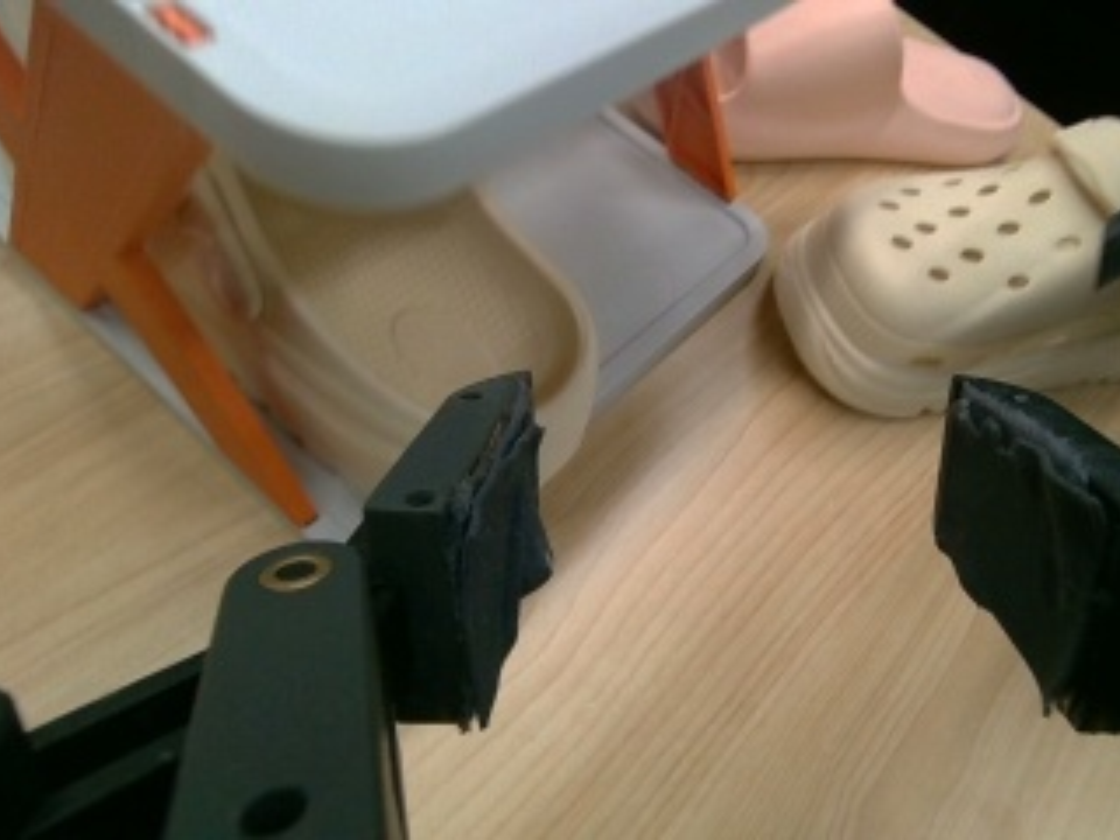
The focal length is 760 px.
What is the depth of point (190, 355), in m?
0.20
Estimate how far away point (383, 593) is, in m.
0.07
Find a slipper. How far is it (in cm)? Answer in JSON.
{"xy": [936, 281], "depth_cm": 29.0}
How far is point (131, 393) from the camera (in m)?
0.25
